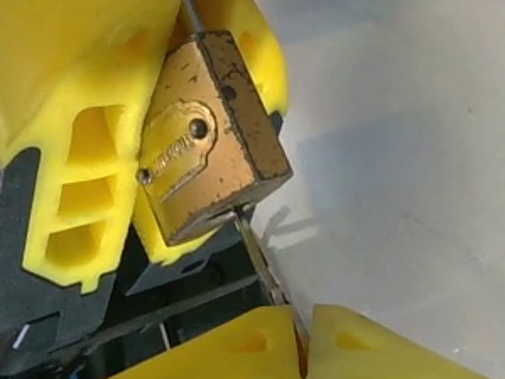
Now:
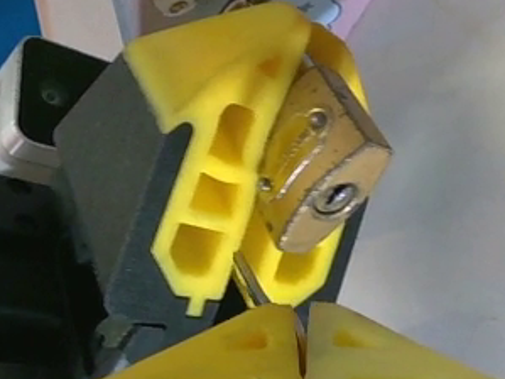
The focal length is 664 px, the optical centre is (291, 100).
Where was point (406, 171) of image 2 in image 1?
[337, 41]
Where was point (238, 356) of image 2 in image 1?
on the gripper
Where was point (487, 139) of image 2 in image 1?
[422, 39]
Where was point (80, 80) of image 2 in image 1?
out of view
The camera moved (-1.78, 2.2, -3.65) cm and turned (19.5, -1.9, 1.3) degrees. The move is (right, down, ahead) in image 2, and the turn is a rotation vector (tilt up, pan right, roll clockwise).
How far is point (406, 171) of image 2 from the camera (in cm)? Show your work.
Same point in image 1: (337, 41)
Lens distortion: small
Corrected for the turn = (337, 41) rotated by (-19.5, 1.9, -1.3) degrees = (362, 270)
Disparity in y = 270 - 171 = 99 px
Pixels from centre = 270 - 100 = 170 px
Depth = (focal length × move down - pixels from centre × move ahead) / disparity = (664 × 2.2 - 170 × (-3.65)) / 99 = (1460.8 - (-620.5)) / 99 = 2081.3 / 99 = 21.0 cm
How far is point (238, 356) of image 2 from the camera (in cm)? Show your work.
Same point in image 1: it moves with the camera, so can't triangulate
Depth by eye ≈ 7.6 cm
